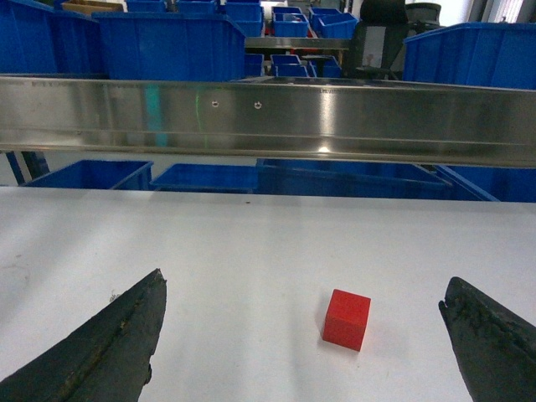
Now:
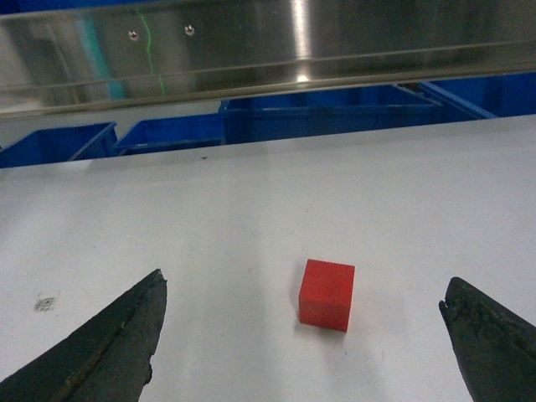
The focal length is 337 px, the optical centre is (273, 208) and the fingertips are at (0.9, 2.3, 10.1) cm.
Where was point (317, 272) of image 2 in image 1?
[340, 299]
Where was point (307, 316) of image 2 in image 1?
[329, 334]
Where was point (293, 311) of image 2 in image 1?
[317, 330]
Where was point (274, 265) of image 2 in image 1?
[303, 293]
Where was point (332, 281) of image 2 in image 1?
[352, 307]
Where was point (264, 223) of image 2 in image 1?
[296, 260]
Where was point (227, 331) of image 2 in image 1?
[263, 339]
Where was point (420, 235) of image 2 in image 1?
[426, 287]
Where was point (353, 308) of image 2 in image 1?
[366, 332]
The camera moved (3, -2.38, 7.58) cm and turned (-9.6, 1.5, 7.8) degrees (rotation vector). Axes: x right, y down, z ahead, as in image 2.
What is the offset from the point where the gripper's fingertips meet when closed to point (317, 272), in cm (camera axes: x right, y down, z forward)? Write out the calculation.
In image 1: (340, 299)
Lens distortion: small
Without the rotation = (340, 299) rotated by (9.6, -1.5, -7.8) degrees = (337, 231)
Parallax in y = 231 − 272 = -41 px
Pixels from centre = 231 − 208 = 23 px
Depth = (focal length × move down − pixels from centre × move ahead) ÷ parallax = (337 × (-2.38) − 23 × 7.58) ÷ (-41) = (-802.06 − 174.34) ÷ (-41) = -976.4 ÷ (-41) = 23.8 cm
Right of the camera = (x − centre x) × depth ÷ focal length = (317 − 273) × 23.8 ÷ 337 = 3.1 cm
Down from the camera = (y − centre y) × depth ÷ focal length = (272 − 208) × 23.8 ÷ 337 = 4.5 cm
Offset = (right, down, depth) − fingertips = (3.1, 4.5, 23.8) − (0.9, 2.3, 10.1) = (2.2, 2.2, 13.7) cm
Between the fingers? no
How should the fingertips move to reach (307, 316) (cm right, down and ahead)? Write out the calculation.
In image 1: (329, 334)
Lens distortion: small
Without the rotation = (329, 334) rotated by (9.6, -1.5, -7.8) degrees = (330, 265)
Parallax in y = 265 − 316 = -51 px
Pixels from centre = 265 − 208 = 57 px
Depth = (focal length × move down − pixels from centre × move ahead) ÷ parallax = (337 × (-2.38) − 57 × 7.58) ÷ (-51) = (-802.06 − 432.06) ÷ (-51) = -1234.12 ÷ (-51) = 24.2 cm
Right of the camera = (x − centre x) × depth ÷ focal length = (307 − 273) × 24.2 ÷ 337 = 2.4 cm
Down from the camera = (y − centre y) × depth ÷ focal length = (316 − 208) × 24.2 ÷ 337 = 7.8 cm
Offset = (right, down, depth) − fingertips = (2.4, 7.8, 24.2) − (0.9, 2.3, 10.1) = (1.5, 5.5, 14.1) cm
Between the fingers? no
